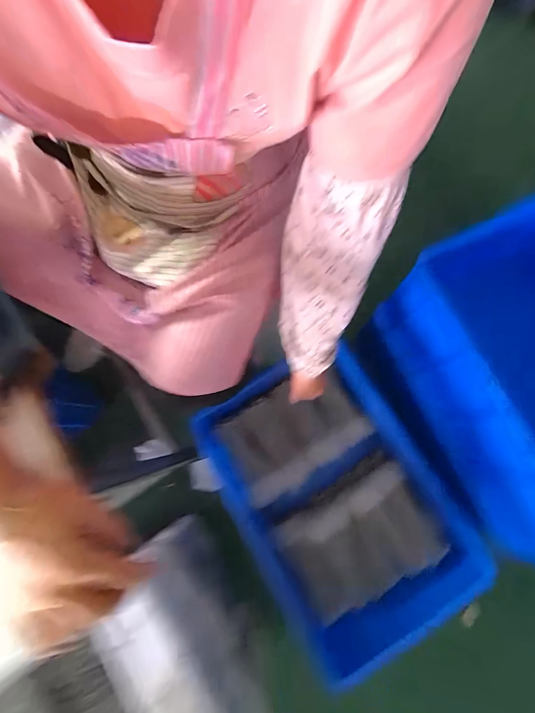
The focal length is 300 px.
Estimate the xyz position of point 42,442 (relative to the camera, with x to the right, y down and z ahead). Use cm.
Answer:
(-19.9, 7.6, 26.8)

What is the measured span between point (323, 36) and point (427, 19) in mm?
48

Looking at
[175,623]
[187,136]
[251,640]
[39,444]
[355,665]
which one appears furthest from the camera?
[251,640]

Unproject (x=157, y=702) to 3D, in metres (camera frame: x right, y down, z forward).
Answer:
(-0.145, 0.456, 0.399)

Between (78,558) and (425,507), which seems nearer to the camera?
(78,558)

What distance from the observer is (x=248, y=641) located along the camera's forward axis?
2.314 feet

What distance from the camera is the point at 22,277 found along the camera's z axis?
439 mm

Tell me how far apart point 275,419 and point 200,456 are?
20.6 centimetres

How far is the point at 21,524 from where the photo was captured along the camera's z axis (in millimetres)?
221

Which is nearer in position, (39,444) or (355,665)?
(39,444)

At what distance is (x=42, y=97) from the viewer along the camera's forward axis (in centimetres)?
21.2

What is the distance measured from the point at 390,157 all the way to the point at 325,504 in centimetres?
81.4

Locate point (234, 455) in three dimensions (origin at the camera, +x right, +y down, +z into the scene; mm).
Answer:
(-80, 238, 730)

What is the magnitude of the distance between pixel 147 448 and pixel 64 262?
2.023 feet

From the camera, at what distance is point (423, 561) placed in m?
0.66

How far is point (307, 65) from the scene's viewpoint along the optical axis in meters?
0.17

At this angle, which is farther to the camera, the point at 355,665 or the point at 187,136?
the point at 355,665

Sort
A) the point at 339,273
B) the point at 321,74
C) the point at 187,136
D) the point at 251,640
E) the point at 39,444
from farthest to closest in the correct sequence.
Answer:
the point at 251,640 → the point at 339,273 → the point at 39,444 → the point at 187,136 → the point at 321,74

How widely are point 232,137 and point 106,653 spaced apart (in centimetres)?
60.4

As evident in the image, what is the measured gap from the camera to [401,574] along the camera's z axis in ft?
2.22

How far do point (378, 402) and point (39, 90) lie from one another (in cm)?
75.8

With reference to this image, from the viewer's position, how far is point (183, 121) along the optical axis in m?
0.20

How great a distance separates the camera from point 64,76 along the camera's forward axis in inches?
7.65
